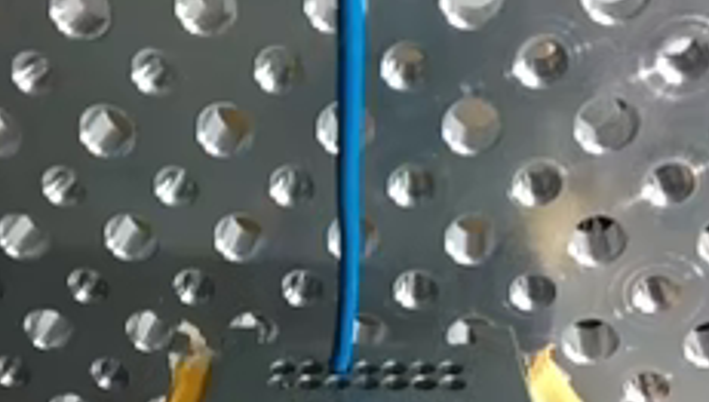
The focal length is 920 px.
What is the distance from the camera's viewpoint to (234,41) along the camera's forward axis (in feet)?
0.471

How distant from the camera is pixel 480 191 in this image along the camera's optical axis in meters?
0.150

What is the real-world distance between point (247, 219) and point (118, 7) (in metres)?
0.040

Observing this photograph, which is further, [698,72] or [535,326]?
[535,326]

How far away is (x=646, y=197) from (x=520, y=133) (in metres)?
0.023

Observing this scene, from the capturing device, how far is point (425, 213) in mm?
153

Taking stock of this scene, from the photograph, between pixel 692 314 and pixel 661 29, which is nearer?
pixel 661 29

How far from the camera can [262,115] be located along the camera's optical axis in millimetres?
149

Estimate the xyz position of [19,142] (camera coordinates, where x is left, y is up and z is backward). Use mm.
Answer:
(56, 10, -157)

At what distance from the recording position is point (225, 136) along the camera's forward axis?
152mm

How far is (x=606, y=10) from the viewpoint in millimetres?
135

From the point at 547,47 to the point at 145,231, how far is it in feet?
0.246

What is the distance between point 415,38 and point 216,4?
31mm

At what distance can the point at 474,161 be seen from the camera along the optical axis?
0.484ft

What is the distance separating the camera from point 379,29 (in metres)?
0.140

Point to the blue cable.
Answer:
(354, 96)

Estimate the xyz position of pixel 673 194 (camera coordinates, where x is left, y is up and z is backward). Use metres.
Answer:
(-0.050, 0.001, -0.146)
